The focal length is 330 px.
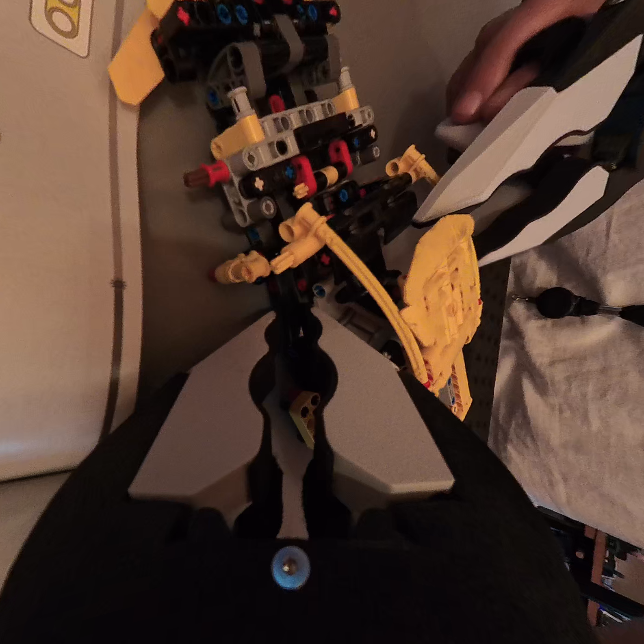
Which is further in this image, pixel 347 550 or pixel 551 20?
pixel 551 20

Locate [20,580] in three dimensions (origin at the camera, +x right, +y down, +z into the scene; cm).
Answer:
(-4.8, 4.1, 4.6)

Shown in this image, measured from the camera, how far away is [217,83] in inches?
4.46

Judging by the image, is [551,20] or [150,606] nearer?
[150,606]

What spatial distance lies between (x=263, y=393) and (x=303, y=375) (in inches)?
1.98

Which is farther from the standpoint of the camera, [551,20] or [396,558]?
[551,20]

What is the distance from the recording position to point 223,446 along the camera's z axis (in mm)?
70

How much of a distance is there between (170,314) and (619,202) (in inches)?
16.36

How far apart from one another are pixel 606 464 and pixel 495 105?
13.14 inches

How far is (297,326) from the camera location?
0.14m

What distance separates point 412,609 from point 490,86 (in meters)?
0.21

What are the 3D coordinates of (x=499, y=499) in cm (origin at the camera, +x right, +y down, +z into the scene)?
(3.4, 3.5, 6.4)

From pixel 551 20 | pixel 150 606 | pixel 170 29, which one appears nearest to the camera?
pixel 150 606

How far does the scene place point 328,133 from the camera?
13.4cm

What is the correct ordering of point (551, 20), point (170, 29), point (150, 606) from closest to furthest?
point (150, 606) < point (170, 29) < point (551, 20)

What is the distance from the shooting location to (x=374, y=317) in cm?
13.7

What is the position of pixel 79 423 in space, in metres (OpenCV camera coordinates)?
(-0.064, 0.027, 0.079)

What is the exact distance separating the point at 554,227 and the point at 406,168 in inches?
3.31

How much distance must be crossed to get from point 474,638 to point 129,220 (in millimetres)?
117

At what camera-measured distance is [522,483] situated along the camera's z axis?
0.36 meters

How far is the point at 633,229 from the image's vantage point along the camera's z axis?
0.32 metres

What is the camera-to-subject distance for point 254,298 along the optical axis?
0.15 m

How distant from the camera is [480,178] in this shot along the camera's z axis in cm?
14.5
